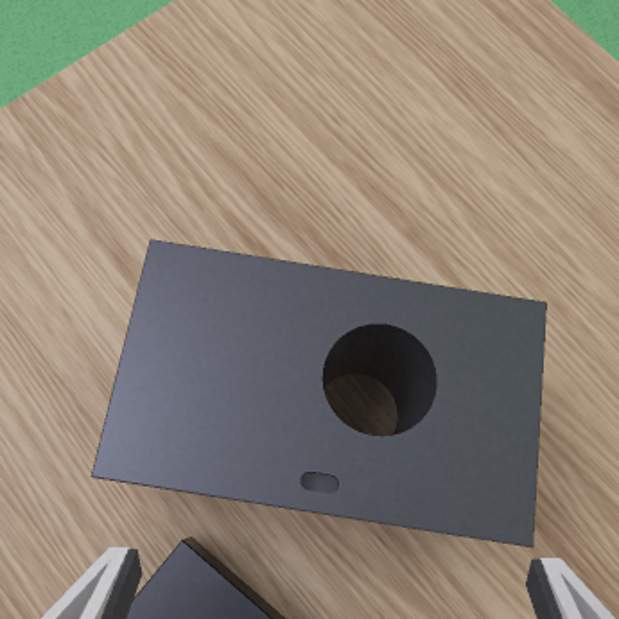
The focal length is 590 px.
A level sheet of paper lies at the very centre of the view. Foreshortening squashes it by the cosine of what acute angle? around 19 deg
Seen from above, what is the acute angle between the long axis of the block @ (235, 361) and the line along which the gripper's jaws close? around 8 deg
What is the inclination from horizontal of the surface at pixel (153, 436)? around 0 deg
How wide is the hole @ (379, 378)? around 3 centimeters
